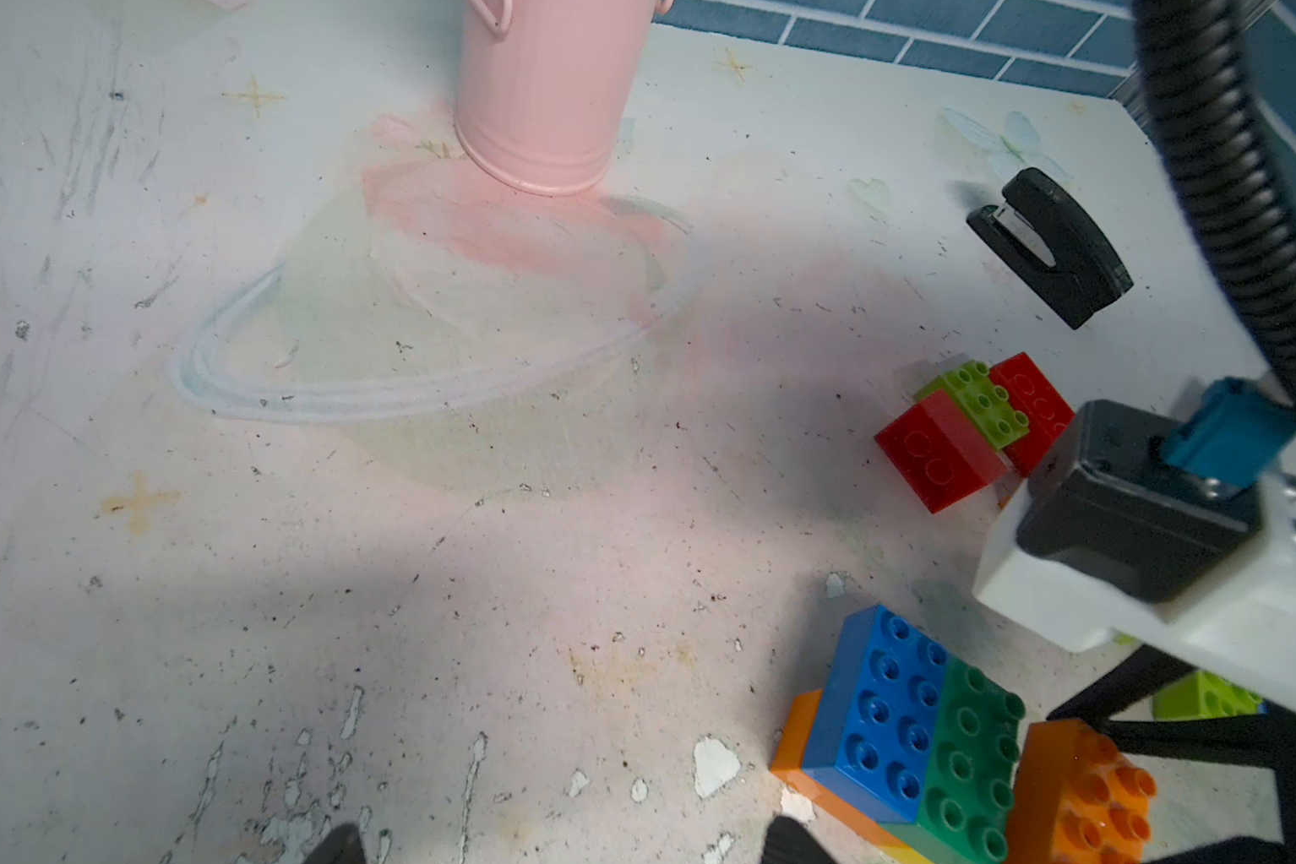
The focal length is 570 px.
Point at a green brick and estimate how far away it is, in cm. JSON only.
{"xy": [957, 834], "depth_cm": 18.7}
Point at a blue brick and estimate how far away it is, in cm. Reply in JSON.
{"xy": [867, 749], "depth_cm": 19.0}
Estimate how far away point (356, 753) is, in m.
0.19
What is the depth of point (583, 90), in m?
0.27
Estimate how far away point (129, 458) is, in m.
0.21
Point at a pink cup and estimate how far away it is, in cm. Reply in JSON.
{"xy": [552, 49], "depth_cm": 25.5}
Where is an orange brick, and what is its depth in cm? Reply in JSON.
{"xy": [1075, 826], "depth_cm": 17.7}
